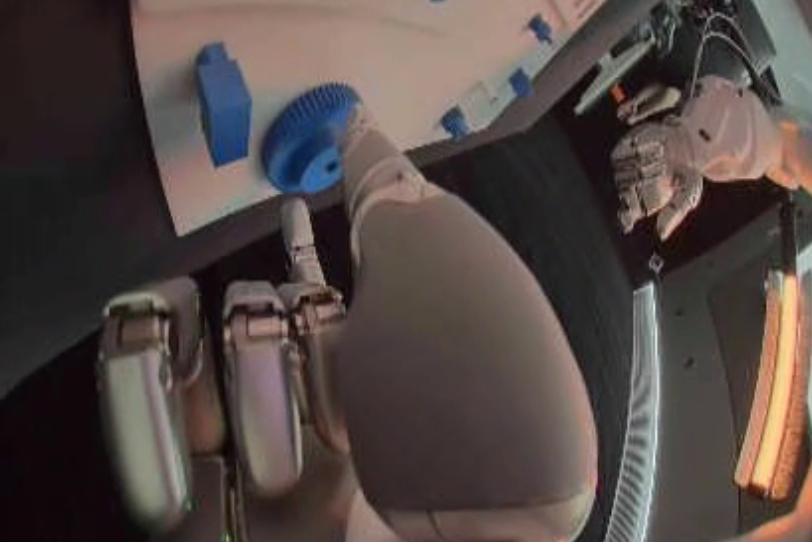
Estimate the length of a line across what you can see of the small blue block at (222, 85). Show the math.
Real span ≈ 2.9 cm
Edge pixels: (218, 45), (232, 159)
Apparent span = sqrt((232 - 218)^2 + (159 - 45)^2) = 115 px
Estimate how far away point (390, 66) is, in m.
0.124
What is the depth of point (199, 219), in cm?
13.0
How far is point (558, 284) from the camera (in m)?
1.085
